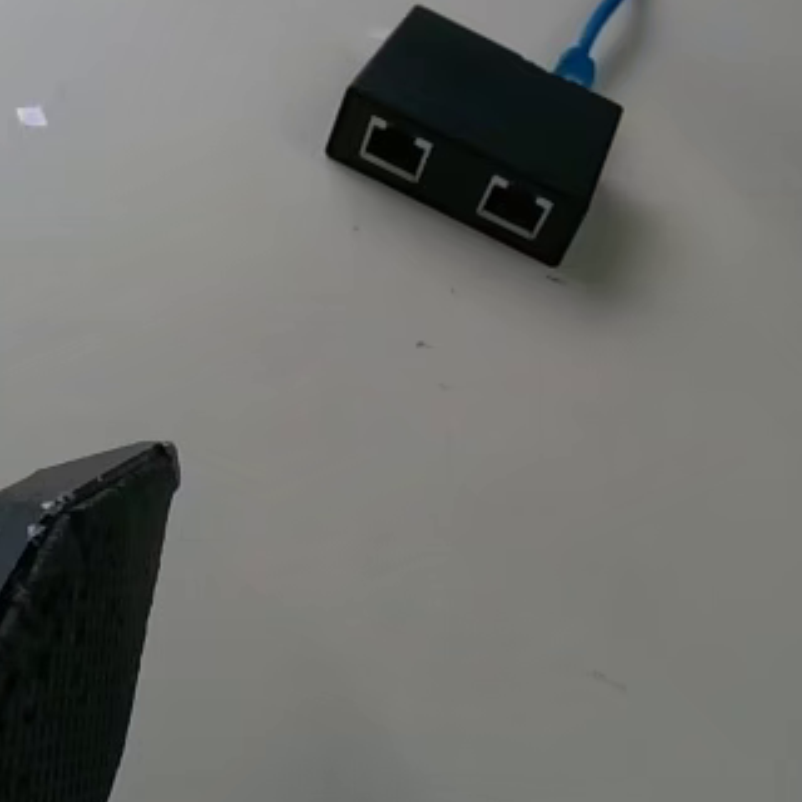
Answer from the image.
Query: 10 cm wide hole, the small black box at column 494, row 141 pass or not
Reply YES or NO.
Result: YES
Query: How much distance separates the camera from the small black box at column 494, row 141? (Unit: cm)
Result: about 21.3 cm
